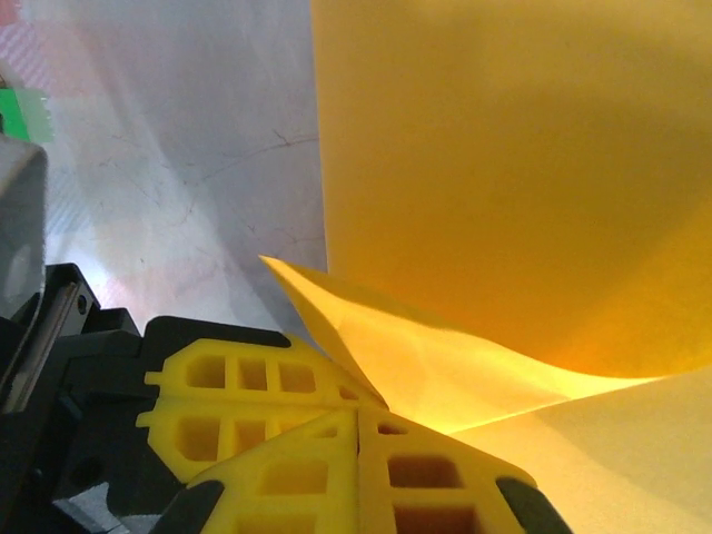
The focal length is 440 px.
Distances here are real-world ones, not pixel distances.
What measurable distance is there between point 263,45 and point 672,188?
102 millimetres

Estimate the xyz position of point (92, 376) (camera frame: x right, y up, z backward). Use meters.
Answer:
(-0.060, -0.025, -0.101)

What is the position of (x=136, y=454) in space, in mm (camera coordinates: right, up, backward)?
(-45, -39, -91)

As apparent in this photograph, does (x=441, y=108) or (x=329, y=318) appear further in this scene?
(x=329, y=318)

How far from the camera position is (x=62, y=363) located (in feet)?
0.34

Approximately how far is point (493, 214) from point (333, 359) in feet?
0.21

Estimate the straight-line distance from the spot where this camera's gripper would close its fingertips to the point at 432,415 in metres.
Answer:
0.03

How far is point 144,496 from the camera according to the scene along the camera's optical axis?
8.5cm

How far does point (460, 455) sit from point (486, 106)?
2.38 inches

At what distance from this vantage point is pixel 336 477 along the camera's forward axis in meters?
0.06

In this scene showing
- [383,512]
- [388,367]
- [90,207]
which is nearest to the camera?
[383,512]

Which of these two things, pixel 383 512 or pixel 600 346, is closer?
pixel 383 512

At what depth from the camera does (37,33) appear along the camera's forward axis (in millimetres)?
271

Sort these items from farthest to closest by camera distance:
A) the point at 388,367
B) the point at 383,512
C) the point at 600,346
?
the point at 388,367, the point at 600,346, the point at 383,512

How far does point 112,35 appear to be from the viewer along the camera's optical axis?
0.19m

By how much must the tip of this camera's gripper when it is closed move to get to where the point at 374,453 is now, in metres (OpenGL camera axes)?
(0.002, 0.005, 0.022)

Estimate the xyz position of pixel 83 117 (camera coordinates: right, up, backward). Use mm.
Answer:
(-157, 89, -254)

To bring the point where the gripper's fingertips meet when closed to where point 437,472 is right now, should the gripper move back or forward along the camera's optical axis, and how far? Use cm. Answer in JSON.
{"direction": "back", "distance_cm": 2.1}

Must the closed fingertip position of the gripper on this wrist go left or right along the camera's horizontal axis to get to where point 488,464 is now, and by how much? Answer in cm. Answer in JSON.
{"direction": "right", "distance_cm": 2.0}

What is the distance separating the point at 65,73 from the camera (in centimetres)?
25.6

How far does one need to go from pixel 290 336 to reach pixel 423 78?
7.9 cm

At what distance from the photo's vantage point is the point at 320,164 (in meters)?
0.12

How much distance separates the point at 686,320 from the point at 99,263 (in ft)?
1.21

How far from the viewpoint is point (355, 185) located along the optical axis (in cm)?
10.9

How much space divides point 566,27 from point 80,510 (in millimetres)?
125

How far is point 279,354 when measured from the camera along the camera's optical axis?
12.2 centimetres

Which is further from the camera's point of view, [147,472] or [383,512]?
[147,472]
